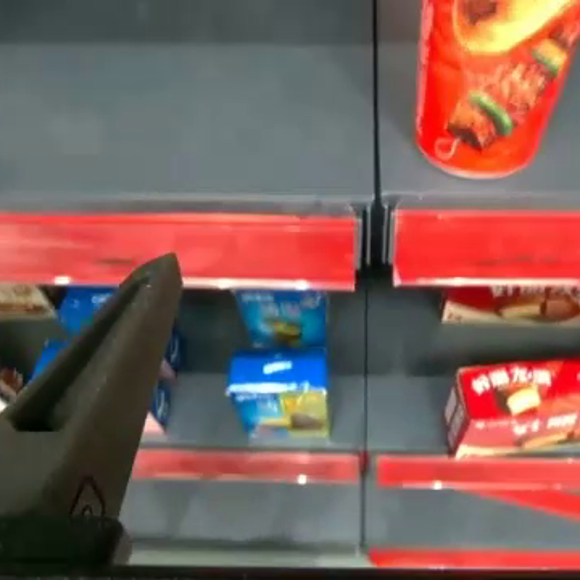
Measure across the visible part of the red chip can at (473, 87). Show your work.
True size ≈ 6.4 cm
Edge pixels: (417, 85), (559, 90)
Apparent size = √((559 - 417)² + (90 - 85)²) = 142 px
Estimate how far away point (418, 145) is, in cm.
28.6
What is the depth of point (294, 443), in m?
0.61
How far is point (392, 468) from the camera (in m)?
0.62
